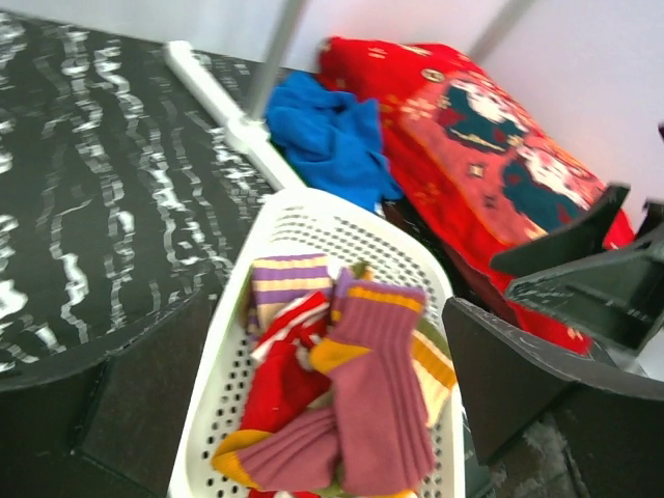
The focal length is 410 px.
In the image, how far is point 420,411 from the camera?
31.1cm

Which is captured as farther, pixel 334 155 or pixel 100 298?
pixel 334 155

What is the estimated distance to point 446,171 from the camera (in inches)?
25.76

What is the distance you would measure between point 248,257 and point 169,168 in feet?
0.682

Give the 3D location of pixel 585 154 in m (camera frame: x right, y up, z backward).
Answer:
(0.512, 0.200, -0.813)

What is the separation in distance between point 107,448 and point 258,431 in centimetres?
23.2

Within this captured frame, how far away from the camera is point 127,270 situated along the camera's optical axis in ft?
1.294

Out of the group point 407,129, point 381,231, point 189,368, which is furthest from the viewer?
point 407,129

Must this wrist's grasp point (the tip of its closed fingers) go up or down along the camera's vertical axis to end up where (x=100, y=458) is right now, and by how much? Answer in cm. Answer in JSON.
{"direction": "down", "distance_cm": 2.1}

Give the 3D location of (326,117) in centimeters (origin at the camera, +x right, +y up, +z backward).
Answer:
(-1.2, 22.6, -67.5)

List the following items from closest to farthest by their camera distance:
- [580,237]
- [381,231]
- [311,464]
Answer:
[311,464], [580,237], [381,231]

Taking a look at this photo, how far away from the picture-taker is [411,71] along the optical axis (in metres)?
0.701

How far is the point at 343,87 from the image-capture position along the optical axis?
747 millimetres

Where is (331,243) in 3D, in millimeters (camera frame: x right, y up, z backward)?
(-3, 12, -508)

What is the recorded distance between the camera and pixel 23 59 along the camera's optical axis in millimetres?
477

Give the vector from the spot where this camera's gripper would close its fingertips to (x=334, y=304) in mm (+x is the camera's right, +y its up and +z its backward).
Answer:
(3, -28, -218)

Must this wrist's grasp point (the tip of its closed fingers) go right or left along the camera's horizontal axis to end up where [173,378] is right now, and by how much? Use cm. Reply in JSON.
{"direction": "left", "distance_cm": 4.4}

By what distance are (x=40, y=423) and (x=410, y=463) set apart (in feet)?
0.974

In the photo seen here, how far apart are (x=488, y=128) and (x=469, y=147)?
1.92 inches

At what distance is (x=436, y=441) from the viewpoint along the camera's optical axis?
1.228 ft

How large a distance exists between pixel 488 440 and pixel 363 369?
0.195 metres

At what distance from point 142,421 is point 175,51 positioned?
63.2 cm

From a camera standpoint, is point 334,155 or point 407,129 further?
point 407,129

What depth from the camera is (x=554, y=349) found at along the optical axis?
0.316ft

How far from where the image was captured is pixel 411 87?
0.692m

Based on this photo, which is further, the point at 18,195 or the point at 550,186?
the point at 550,186

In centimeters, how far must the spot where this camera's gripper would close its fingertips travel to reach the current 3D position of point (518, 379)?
7.2
